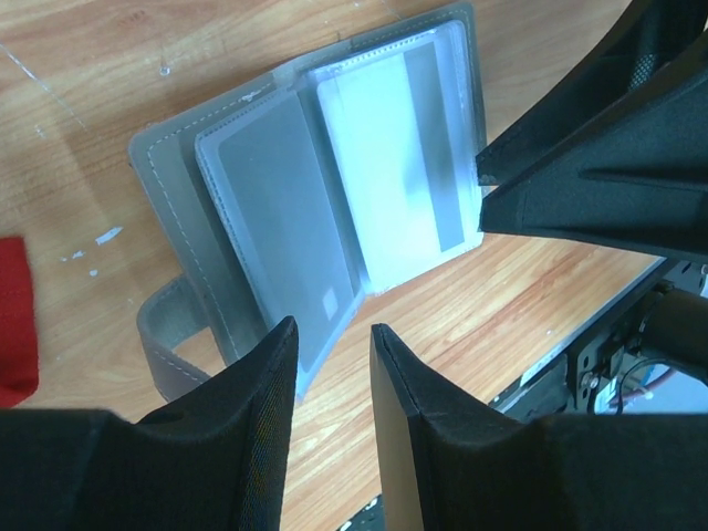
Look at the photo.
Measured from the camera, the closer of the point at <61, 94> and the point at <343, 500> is the point at <61, 94>.
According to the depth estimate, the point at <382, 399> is 108 mm from the camera.
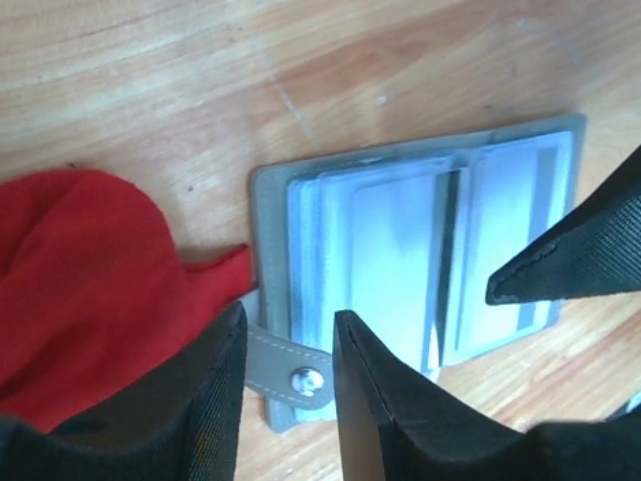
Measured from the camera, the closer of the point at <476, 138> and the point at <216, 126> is the point at <216, 126>.
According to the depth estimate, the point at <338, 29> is 188 mm from the camera.
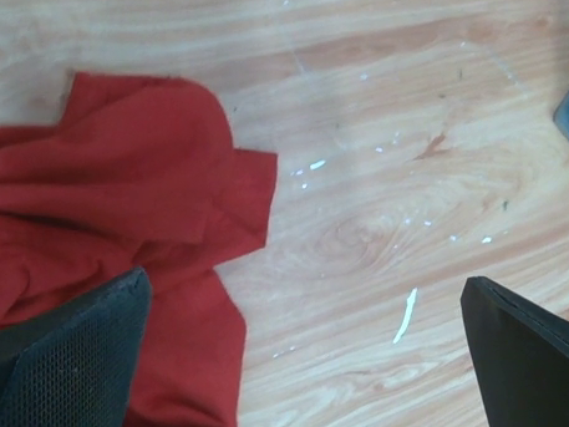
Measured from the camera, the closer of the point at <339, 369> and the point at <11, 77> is the point at <11, 77>.
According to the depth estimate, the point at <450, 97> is 311 mm from the camera.
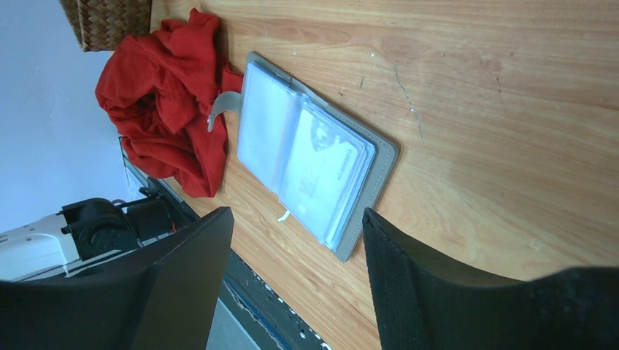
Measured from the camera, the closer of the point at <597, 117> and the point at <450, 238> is the point at <597, 117>.
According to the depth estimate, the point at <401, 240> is 101 mm from the camera.
